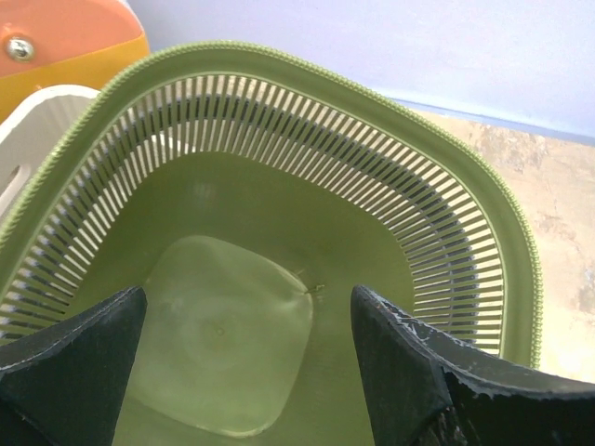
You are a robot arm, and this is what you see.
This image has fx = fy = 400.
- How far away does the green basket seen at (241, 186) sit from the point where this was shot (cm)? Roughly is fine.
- Roughly 34 cm.
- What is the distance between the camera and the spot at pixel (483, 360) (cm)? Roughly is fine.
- It's 8 cm away.
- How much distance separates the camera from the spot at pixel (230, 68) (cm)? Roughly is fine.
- About 22 cm from the camera.
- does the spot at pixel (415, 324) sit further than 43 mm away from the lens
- Yes.
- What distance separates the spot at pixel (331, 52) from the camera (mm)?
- About 605 mm from the camera.
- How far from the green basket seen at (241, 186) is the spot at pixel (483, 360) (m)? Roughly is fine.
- My estimate is 0.28 m.
